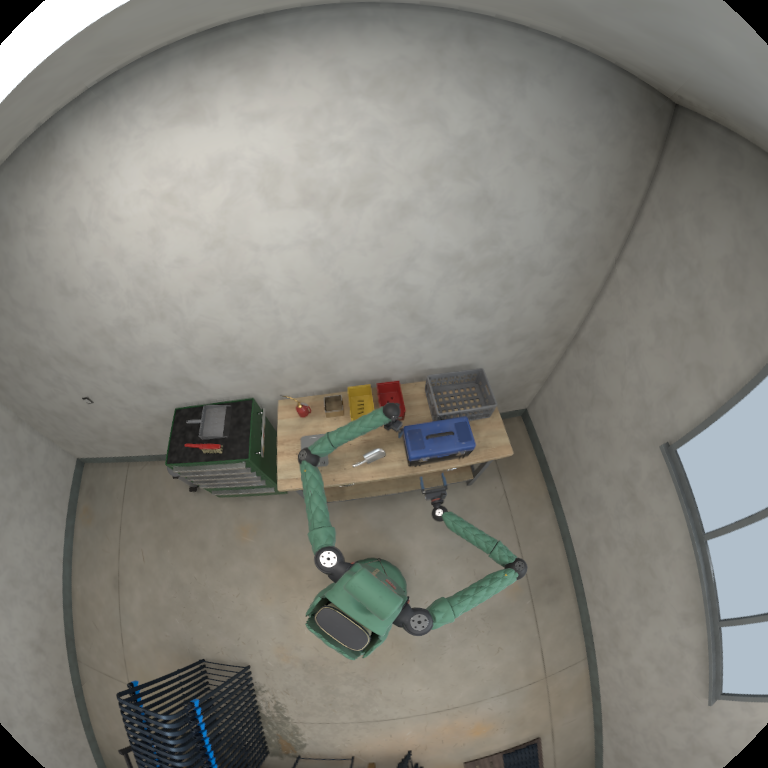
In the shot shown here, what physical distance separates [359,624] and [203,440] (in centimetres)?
152.4

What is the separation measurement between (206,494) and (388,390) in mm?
2078

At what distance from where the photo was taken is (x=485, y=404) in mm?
2024

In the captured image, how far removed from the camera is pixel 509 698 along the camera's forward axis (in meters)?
1.448

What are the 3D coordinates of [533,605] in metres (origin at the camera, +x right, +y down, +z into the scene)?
(1.275, 1.889, 1.942)

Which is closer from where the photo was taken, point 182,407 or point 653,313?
point 653,313

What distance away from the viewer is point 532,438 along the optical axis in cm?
279.6

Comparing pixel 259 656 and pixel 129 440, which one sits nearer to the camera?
pixel 259 656

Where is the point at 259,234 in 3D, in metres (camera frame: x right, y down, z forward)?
(-0.510, -0.613, 1.094)

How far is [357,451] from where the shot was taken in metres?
1.868

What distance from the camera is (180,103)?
561mm

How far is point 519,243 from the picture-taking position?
130.4 cm

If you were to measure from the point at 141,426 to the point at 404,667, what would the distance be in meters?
2.975

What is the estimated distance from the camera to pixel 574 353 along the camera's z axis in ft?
6.646

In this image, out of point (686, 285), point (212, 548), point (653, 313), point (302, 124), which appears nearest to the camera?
point (302, 124)

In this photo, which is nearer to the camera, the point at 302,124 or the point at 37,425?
the point at 302,124

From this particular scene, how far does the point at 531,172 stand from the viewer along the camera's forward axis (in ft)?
3.242

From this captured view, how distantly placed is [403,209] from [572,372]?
1793mm

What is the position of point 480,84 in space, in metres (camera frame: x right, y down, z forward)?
(0.339, -1.052, 0.681)

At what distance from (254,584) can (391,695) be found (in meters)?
1.488

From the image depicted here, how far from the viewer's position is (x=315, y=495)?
137.8cm

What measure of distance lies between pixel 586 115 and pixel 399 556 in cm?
304.9

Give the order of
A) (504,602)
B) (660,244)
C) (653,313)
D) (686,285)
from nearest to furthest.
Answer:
(686,285) < (660,244) < (653,313) < (504,602)
